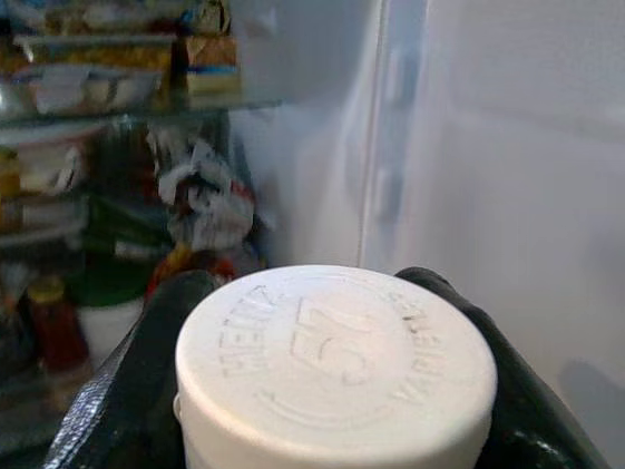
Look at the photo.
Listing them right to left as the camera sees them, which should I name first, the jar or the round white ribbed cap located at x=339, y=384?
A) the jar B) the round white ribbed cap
B) the round white ribbed cap
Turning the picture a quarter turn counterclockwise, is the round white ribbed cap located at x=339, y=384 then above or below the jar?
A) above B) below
A) above
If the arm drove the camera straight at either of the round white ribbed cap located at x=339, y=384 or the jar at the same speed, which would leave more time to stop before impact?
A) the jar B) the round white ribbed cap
A) the jar
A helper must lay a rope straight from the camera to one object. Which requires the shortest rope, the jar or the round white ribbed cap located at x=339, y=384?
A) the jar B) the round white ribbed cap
B) the round white ribbed cap
